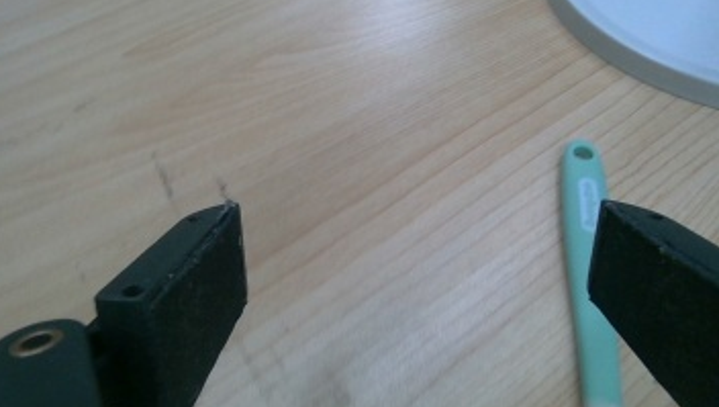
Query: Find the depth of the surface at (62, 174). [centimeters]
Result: 20.8 cm
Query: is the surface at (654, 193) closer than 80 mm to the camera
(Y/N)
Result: N
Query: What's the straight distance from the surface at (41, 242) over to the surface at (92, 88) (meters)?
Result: 0.091 m
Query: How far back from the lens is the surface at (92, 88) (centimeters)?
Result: 23.8 cm
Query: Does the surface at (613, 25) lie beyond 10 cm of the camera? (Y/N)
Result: Y
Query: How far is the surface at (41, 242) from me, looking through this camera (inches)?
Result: 7.5 in
